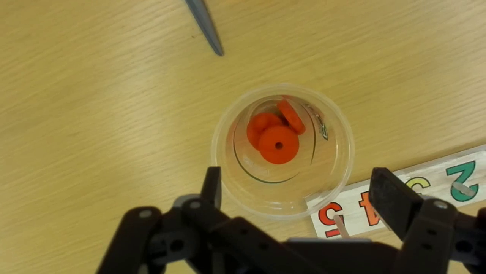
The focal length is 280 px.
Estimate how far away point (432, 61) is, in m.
0.264
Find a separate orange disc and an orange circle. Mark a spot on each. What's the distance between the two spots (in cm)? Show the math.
Separate orange disc: pixel (279, 138), depth ≈ 26.4 cm
Orange circle: pixel (264, 120), depth ≈ 26.1 cm
Difference across the image ≈ 2.2 cm
Depth difference = 26.4 − 26.1 = 0.3 cm
Total distance = √(difference across the image² + depth difference²) = √(2.2² + 0.3²) = 2.2 cm
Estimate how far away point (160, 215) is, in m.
0.109
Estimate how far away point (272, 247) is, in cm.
8.4
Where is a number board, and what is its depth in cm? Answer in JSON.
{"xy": [434, 177], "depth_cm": 28.5}
